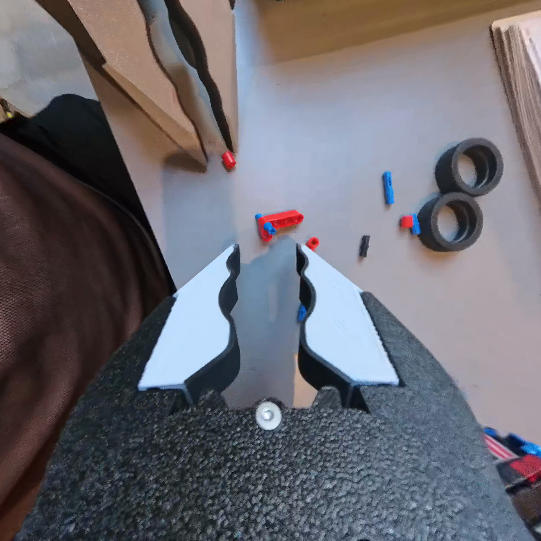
Input: I need the actual distance from point (31, 35) to point (90, 426), not the on-screen one.
A. 684 mm B. 1308 mm
Output: B.
Input: Between point (31, 35) and point (44, 131), which is nearer the lens?
A. point (31, 35) B. point (44, 131)
Output: B.
Input: What depth does the camera see point (60, 117) at?
A. 952 mm B. 1843 mm C. 492 mm D. 254 mm
Output: D.
Input: Distance of point (57, 64) from the lens?
A. 507 mm B. 1713 mm C. 1142 mm D. 761 mm
Output: D.
Input: Straight-line distance, point (44, 131) to point (56, 46)?
A. 926 mm B. 536 mm C. 311 mm
Output: A.
Input: What's the camera's distance to point (537, 310)?
A. 86 mm B. 40 mm C. 19 mm D. 183 mm
Output: D.
Input: What's the camera depth reading for point (90, 426)?
A. 114 mm B. 53 mm
Output: B.
